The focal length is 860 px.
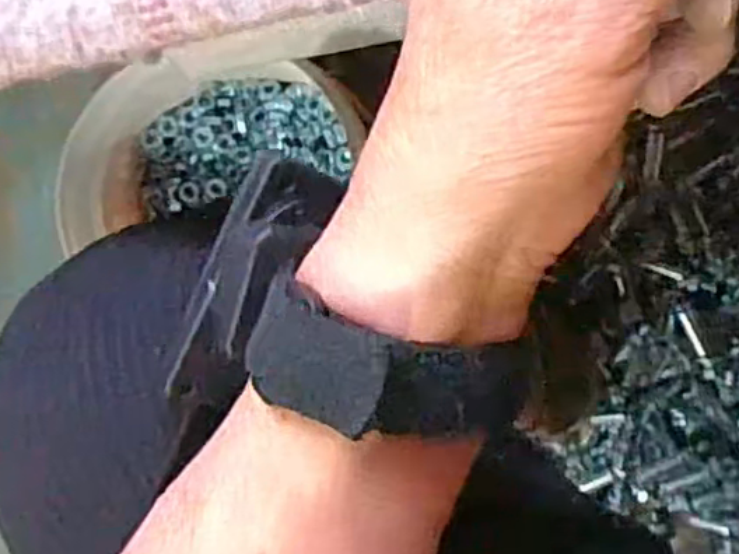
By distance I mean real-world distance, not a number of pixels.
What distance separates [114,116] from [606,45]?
51.2 centimetres

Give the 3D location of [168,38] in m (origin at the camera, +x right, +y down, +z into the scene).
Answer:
(-0.057, -0.069, 0.241)

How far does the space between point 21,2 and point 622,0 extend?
0.175m

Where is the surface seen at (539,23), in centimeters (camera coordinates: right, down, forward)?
(3.2, -4.8, 15.7)

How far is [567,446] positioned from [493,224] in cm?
53.5

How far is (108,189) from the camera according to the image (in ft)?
2.087

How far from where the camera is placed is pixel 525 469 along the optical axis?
35.3cm

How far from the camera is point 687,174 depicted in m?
0.557

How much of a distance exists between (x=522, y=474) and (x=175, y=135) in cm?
41.9

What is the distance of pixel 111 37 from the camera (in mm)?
243

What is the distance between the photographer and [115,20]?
24.0 centimetres

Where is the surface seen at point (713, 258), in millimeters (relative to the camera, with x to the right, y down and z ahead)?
(226, -14, 556)

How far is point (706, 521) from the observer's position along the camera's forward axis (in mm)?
654

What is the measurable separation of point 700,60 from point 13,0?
0.189 metres

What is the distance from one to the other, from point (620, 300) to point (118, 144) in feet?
1.243

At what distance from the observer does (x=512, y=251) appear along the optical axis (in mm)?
191

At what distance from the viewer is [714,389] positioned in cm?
59.0

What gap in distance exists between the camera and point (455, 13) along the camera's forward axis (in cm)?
16.7
